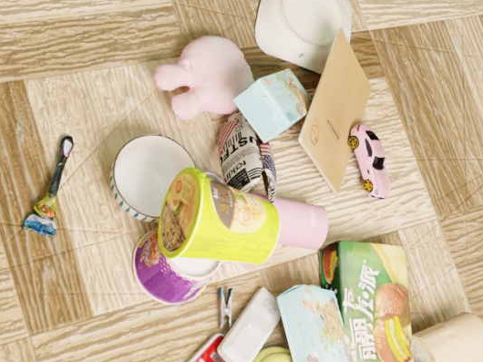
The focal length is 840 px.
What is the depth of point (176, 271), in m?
1.042
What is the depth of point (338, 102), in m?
1.259
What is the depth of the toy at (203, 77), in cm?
120.4
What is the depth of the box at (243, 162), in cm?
117.2
